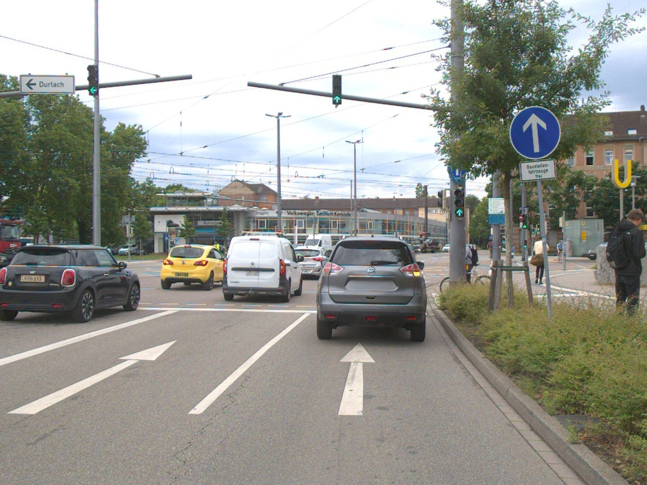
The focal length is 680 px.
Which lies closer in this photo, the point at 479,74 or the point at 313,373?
the point at 313,373

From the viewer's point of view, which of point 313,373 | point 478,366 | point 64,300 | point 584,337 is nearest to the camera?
point 584,337

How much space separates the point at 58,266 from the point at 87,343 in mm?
2550

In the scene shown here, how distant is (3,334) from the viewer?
11301mm

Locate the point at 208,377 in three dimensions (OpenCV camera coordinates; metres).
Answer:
(-1.33, 1.49, 7.94)

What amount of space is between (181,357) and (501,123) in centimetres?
658

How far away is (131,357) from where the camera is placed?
9242 millimetres

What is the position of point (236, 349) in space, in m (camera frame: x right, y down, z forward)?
(-1.29, 1.51, 10.13)

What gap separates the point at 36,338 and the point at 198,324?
3.09 metres

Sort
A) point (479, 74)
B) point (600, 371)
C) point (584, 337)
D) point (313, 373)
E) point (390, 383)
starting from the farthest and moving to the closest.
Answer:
point (479, 74), point (313, 373), point (390, 383), point (584, 337), point (600, 371)

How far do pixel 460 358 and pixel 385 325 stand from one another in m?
1.54

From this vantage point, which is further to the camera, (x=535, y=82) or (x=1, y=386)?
(x=535, y=82)

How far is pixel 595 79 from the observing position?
10.7 m

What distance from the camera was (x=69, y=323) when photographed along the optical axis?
40.8 ft

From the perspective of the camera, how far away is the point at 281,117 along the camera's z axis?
6811cm

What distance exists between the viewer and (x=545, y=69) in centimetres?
1079

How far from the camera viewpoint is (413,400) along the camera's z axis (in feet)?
22.5

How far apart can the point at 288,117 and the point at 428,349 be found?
5961 cm

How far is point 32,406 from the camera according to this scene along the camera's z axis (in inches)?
250

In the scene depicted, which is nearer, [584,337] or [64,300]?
[584,337]

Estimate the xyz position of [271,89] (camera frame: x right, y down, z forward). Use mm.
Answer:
(-1507, -4249, 19795)

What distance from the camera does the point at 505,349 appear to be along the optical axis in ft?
28.3

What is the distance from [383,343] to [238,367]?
3102 mm
